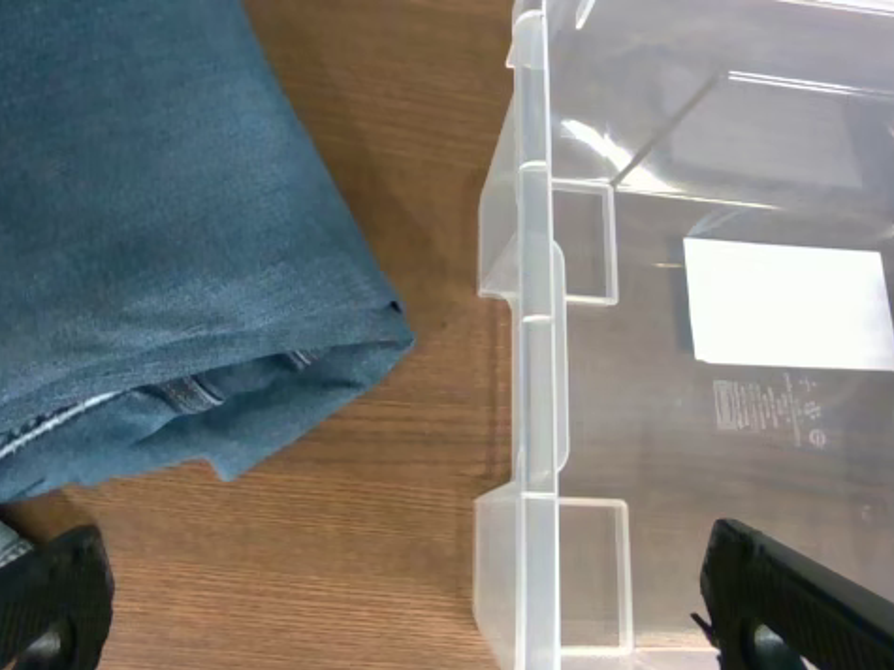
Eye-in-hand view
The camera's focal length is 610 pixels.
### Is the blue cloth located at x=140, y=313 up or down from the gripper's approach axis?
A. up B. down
B

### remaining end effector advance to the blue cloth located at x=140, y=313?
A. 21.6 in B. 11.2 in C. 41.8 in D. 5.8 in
D

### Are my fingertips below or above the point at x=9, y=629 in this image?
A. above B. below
A

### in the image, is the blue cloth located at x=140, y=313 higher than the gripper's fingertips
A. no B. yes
B

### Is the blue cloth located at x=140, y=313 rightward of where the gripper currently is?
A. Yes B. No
B

